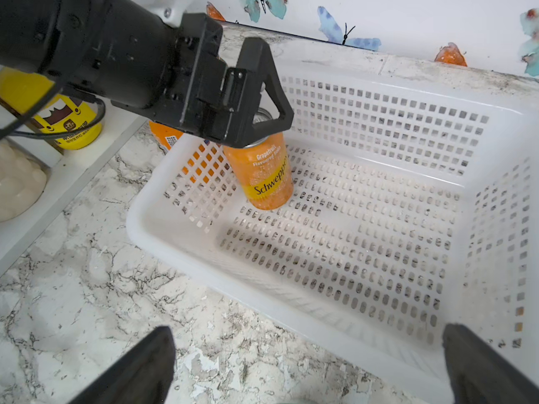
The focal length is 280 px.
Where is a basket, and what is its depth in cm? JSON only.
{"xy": [415, 236], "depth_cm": 32.8}
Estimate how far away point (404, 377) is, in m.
0.175
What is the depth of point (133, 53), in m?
0.140
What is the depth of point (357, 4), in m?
0.506
